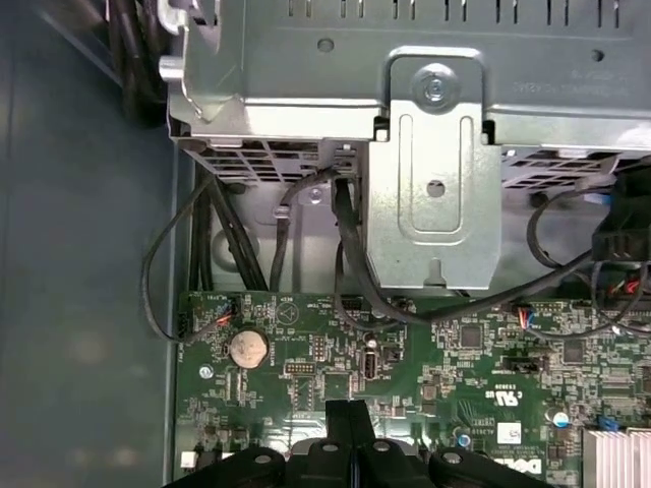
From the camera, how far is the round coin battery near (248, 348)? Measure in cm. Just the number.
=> 21.6
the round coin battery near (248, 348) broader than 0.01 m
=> yes
